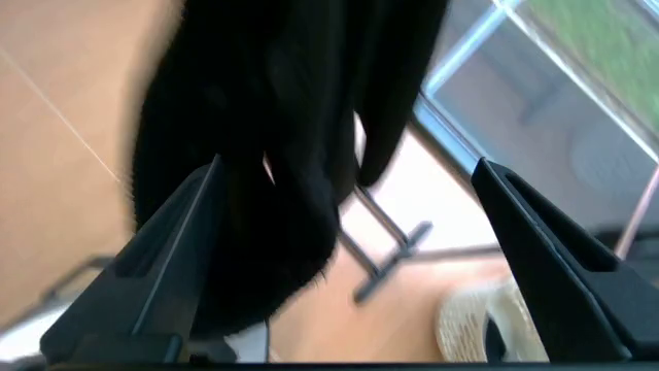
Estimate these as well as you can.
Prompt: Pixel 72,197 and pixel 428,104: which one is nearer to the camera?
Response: pixel 72,197

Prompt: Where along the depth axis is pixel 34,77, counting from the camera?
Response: 108.7 cm

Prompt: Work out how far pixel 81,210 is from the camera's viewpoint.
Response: 102.0 cm

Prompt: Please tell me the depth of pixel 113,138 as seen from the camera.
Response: 109.7 cm

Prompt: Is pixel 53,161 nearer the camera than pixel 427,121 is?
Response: yep

